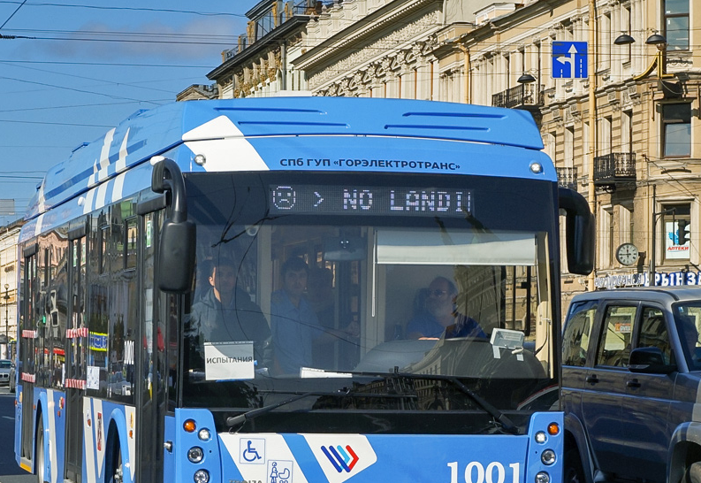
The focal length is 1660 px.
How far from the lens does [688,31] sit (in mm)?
52128

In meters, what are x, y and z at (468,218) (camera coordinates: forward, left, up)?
(10.02, -0.71, 0.14)

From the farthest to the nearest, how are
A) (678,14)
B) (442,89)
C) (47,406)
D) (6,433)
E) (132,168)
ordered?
1. (442,89)
2. (678,14)
3. (6,433)
4. (47,406)
5. (132,168)

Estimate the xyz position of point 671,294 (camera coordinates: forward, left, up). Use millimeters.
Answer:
(12149, -2320, -381)

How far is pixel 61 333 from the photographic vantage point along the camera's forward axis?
13.8 m

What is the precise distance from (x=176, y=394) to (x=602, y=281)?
43963 mm

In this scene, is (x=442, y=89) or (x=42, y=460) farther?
(x=442, y=89)

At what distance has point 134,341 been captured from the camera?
1060 cm

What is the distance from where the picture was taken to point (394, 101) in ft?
35.0

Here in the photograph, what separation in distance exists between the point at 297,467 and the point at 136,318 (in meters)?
1.69

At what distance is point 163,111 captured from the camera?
10.9 meters

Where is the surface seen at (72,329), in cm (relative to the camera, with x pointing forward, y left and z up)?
(1314, 221, -70)

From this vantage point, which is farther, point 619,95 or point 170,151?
point 619,95

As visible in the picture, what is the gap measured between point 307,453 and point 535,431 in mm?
1380

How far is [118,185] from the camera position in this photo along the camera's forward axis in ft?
38.1

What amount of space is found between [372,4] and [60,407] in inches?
2291

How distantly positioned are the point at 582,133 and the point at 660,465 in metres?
43.9

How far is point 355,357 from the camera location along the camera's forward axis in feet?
31.5

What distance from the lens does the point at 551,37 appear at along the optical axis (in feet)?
186

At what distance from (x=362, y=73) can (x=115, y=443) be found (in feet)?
202

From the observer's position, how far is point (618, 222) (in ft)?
175

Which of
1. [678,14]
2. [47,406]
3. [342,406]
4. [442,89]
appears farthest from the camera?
[442,89]

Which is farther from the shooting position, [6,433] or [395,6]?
[395,6]
